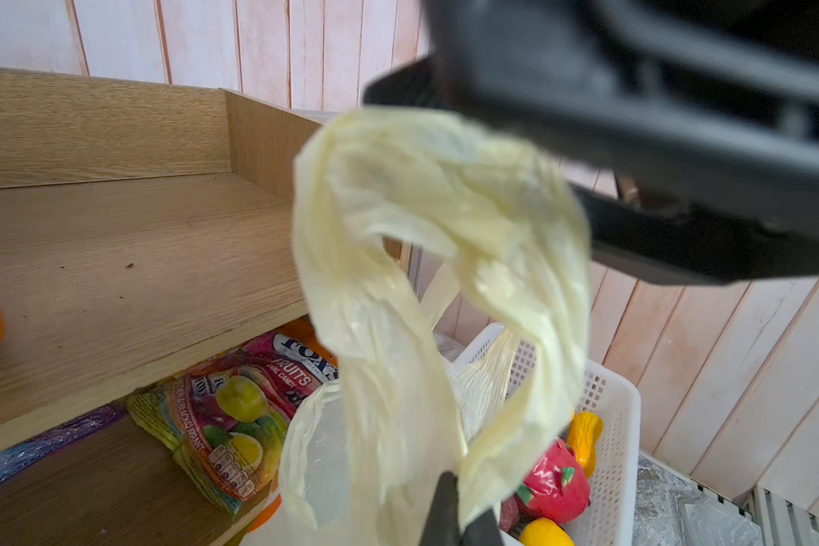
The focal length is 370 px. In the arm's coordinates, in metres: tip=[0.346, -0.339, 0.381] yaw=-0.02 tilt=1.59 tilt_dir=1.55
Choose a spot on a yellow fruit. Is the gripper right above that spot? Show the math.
Yellow fruit: pixel (544, 538)
Spot straight below the gripper: (455, 491)
Offset right in the picture ~ 0.145 m
Offset up in the picture ~ 0.184 m (as if seen from straight overhead; perspective puts the point's pixel below the landing spot)
Picture right, in the arm's axes = (cos(yaw), sin(yaw)) = (cos(-0.02), sin(-0.02)) = (1.000, -0.020)
Picture up, in the arm's axes = (-sin(yaw), cos(yaw)) = (0.020, 1.000)
Move = offset right * picture right + offset up * picture up = 0.145 * (1.000, -0.020) + 0.184 * (0.020, 1.000) = (0.149, 0.181) m
New position = tip + move = (0.346, -0.339) + (0.149, 0.181) = (0.495, -0.158) m
Length of the move = sqrt(0.149**2 + 0.181**2) = 0.234 m
Lined up (within 0.02 m)? 0.234 >= 0.02, so no
